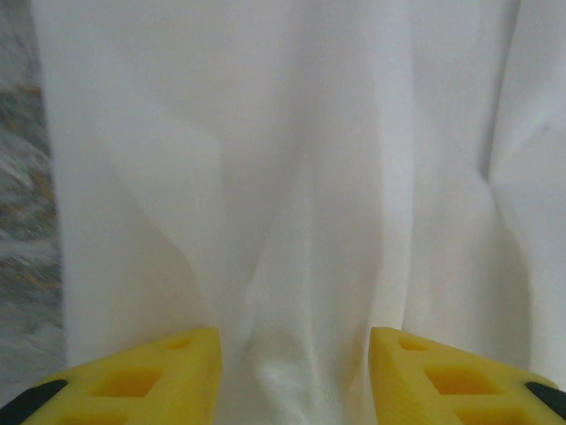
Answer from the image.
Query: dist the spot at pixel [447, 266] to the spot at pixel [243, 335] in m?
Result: 0.065
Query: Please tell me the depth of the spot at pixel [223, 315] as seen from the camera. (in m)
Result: 0.101
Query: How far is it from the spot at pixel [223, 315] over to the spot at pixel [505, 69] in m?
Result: 0.113
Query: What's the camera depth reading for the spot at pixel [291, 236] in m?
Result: 0.103
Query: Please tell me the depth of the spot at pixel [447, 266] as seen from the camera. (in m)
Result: 0.108
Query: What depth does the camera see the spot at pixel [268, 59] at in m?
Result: 0.101
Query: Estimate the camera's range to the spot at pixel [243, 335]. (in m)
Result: 0.102
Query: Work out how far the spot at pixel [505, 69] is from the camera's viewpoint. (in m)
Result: 0.109
